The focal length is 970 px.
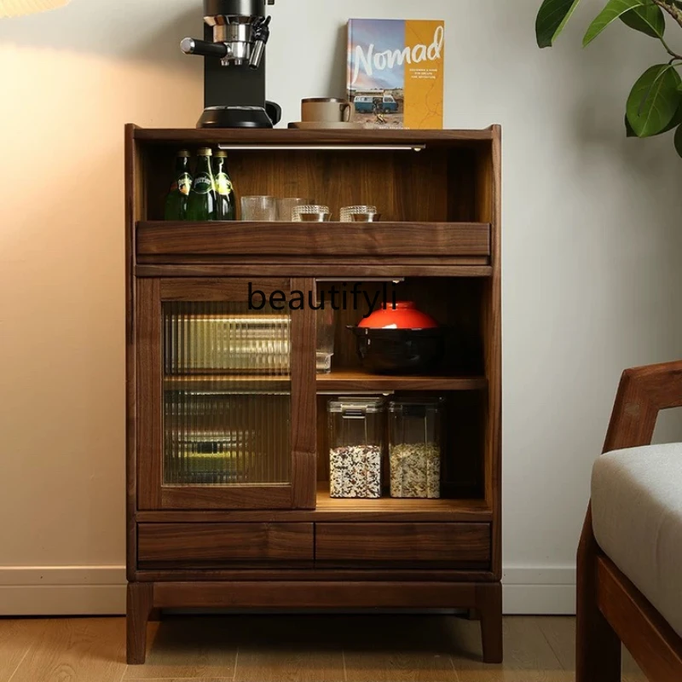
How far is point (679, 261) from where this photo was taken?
269 centimetres

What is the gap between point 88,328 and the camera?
267cm

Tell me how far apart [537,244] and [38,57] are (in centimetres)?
144

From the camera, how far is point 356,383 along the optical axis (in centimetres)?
235

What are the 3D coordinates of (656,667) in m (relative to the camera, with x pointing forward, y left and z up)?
(1.46, -0.48, -0.49)

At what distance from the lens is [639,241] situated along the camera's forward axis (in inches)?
106

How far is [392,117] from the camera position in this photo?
2.52 m

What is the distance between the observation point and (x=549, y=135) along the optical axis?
8.73 feet

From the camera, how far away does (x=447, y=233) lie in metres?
2.30

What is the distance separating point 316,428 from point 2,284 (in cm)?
96

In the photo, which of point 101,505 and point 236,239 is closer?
point 236,239

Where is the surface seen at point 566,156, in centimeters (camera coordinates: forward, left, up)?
(267, -62, 51)

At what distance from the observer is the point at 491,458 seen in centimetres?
233

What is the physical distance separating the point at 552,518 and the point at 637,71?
1260mm

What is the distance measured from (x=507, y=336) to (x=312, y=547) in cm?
82

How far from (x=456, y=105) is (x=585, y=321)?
27.3 inches

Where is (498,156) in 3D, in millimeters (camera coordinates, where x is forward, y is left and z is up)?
(2291, -371, 436)

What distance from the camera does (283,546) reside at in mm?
2332

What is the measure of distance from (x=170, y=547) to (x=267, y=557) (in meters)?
0.23
